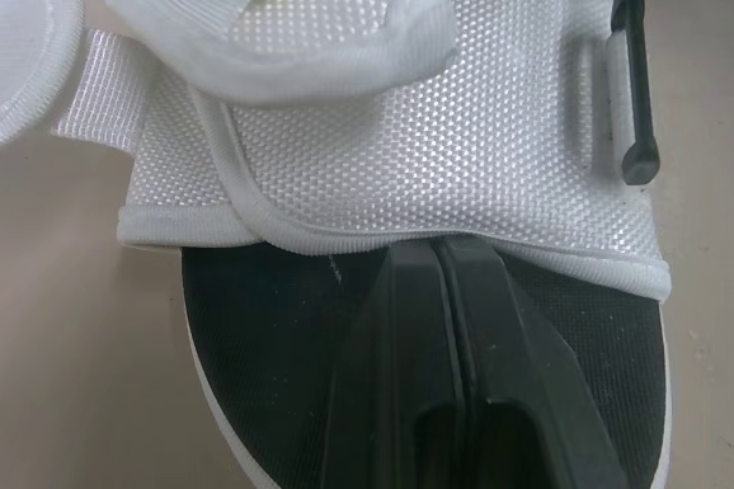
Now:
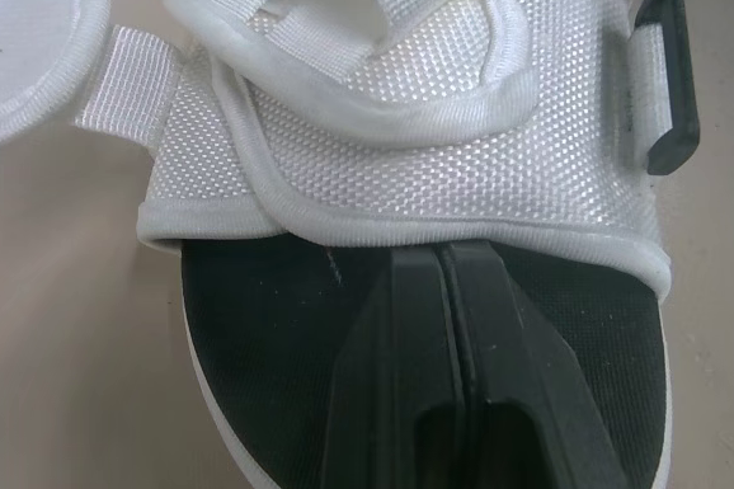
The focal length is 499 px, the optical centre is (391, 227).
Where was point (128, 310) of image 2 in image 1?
[117, 314]
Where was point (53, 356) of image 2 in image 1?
[42, 360]
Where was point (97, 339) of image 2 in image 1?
[85, 343]
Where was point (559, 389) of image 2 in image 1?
on the gripper
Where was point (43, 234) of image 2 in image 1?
[34, 237]
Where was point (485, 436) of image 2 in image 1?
on the gripper
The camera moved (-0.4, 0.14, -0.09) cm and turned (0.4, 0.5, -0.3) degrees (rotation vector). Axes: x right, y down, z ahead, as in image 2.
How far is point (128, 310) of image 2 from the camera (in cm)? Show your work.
In image 1: (117, 314)
Lens distortion: small
Corrected for the turn = (117, 314) rotated by (-0.4, -0.5, 0.3) degrees = (110, 317)
Shift in x = 110 - 128 = -18 px
Pixels from centre = 110 - 391 = -281 px
Depth = (focal length * move right - pixels from centre * move ahead) / shift = (499 * (-0.4) - (-281) * (-0.09)) / (-18) = (-199.6 - 25.29) / (-18) = -224.89 / (-18) = 12.5 cm
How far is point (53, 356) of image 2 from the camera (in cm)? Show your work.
In image 1: (42, 360)
Lens distortion: small
Corrected for the turn = (42, 360) rotated by (-0.4, -0.5, 0.3) degrees = (34, 363)
Shift in x = 34 - 53 = -19 px
Pixels from centre = 34 - 391 = -357 px
Depth = (focal length * move right - pixels from centre * move ahead) / shift = (499 * (-0.4) - (-357) * (-0.09)) / (-19) = (-199.6 - 32.13) / (-19) = -231.73 / (-19) = 12.2 cm
